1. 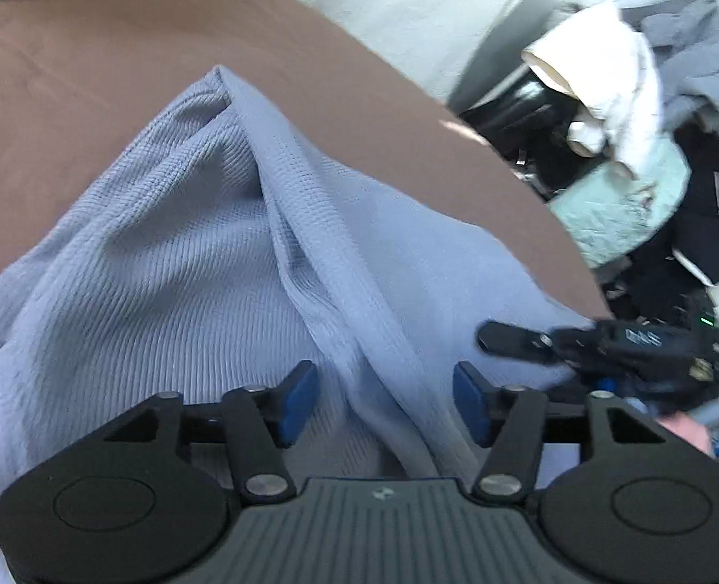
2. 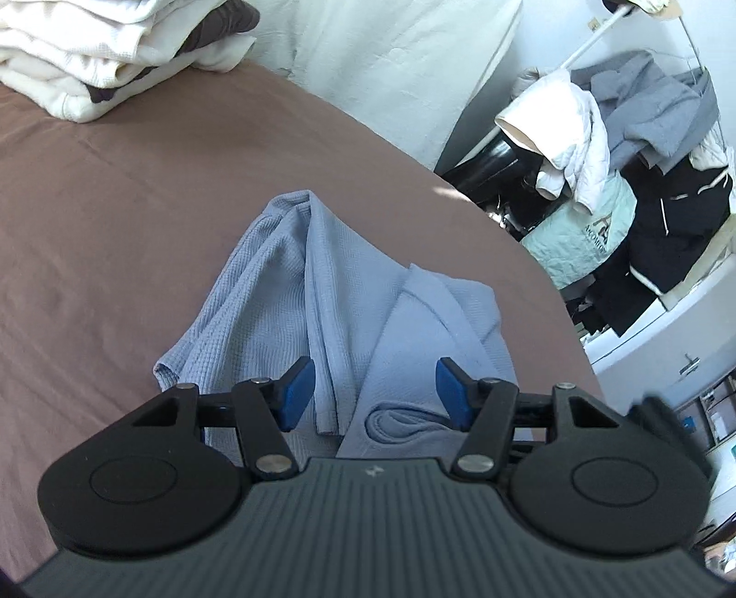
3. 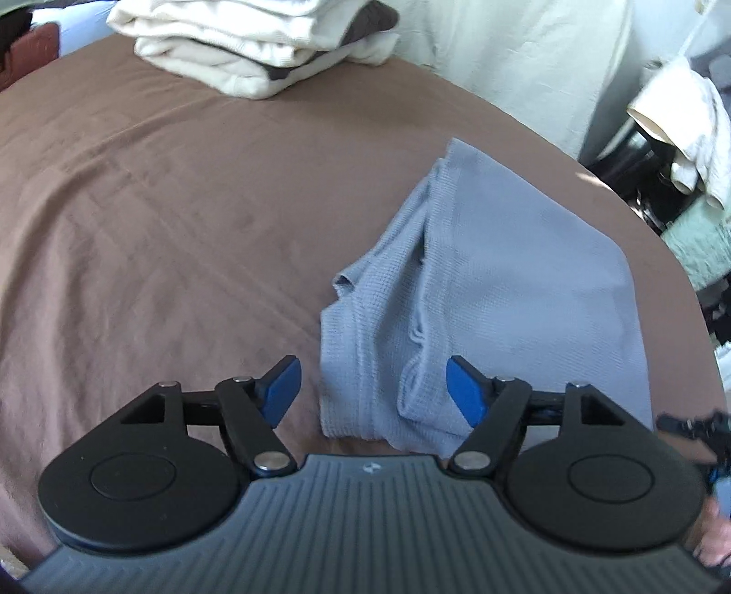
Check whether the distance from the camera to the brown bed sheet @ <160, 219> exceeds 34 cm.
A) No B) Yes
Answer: A)
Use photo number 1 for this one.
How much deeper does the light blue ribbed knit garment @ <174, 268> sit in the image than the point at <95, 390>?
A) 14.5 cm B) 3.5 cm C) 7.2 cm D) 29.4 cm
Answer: B)
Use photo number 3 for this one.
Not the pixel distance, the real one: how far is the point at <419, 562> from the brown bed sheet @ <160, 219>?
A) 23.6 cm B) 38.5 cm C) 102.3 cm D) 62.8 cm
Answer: A)
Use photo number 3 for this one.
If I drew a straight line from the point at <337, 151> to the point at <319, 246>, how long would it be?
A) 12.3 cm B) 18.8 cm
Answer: A)
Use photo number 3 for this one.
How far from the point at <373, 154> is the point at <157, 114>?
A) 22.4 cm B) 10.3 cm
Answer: A)
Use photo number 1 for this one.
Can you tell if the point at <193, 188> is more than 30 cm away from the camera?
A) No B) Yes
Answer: A)
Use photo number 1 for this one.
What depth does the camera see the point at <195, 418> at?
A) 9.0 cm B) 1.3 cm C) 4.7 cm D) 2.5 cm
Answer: A)
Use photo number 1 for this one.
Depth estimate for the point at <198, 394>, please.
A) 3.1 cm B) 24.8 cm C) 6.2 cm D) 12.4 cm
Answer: D)
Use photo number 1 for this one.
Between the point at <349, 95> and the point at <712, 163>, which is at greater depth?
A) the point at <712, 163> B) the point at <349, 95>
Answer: A)
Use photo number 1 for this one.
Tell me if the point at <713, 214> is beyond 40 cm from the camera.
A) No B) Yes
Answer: B)
